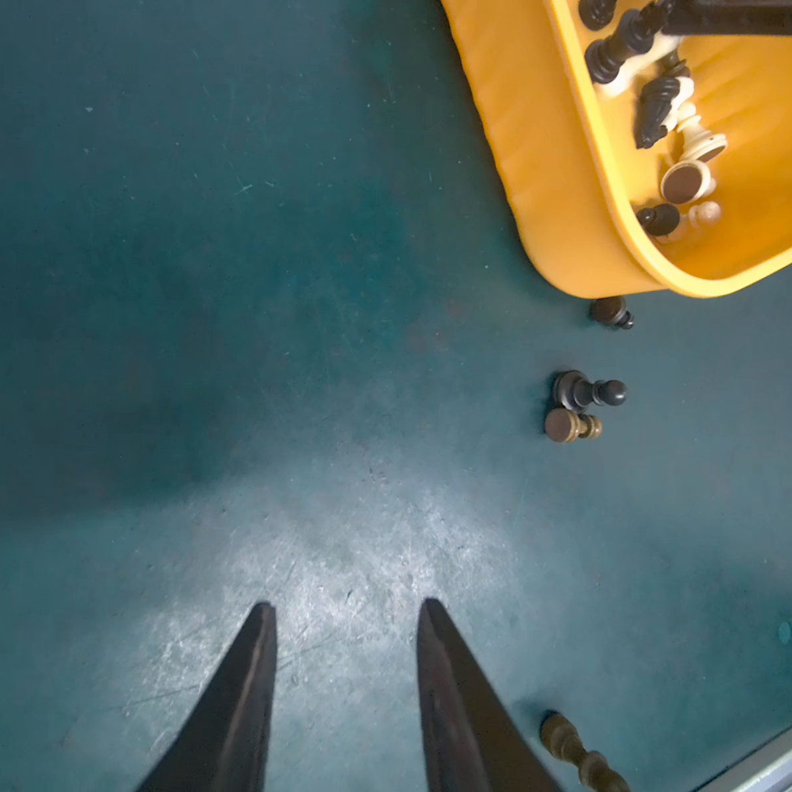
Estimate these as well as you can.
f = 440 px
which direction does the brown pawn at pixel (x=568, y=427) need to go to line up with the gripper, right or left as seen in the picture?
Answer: left
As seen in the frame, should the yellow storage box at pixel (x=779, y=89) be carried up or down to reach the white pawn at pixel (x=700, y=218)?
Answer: down
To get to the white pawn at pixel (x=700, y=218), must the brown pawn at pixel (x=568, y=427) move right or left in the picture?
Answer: right
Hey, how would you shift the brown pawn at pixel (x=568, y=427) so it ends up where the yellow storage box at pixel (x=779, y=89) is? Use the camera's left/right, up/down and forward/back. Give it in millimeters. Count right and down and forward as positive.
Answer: (110, -156, 10)
